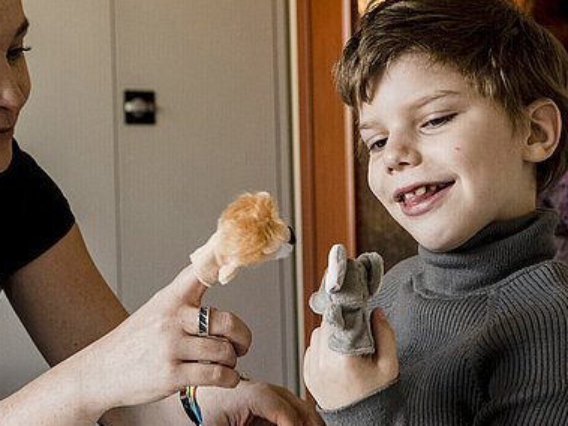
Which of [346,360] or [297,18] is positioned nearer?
[346,360]

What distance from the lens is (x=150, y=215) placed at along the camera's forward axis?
3.27 metres

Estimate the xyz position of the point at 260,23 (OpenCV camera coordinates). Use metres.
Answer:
(-0.08, -0.61, 3.51)

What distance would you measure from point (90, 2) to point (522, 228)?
2.31m

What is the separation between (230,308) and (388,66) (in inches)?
91.0

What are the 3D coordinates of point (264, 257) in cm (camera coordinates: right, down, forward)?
(-2, 3, 85)

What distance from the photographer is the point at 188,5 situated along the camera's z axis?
3354 mm

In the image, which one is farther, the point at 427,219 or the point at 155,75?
the point at 155,75

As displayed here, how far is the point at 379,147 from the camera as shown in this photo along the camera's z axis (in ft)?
3.70

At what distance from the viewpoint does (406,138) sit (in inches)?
42.4

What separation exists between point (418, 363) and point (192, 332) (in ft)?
0.89

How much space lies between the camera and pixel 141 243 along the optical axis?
325 cm

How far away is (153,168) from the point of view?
3.29 meters

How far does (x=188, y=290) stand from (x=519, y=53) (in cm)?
44

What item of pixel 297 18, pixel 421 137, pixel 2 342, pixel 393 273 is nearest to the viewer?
pixel 421 137

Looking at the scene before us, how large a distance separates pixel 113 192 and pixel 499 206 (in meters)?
2.23

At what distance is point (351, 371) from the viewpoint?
2.87ft

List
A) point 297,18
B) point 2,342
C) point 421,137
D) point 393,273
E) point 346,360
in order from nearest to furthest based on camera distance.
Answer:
point 346,360 < point 421,137 < point 393,273 < point 2,342 < point 297,18

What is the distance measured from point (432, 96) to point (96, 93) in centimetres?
222

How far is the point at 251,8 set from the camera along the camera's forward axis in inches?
137

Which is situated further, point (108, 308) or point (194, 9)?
point (194, 9)

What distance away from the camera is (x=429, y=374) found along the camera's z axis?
1037 millimetres

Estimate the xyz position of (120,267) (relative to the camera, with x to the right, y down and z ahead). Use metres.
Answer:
(-0.49, 0.16, 3.20)
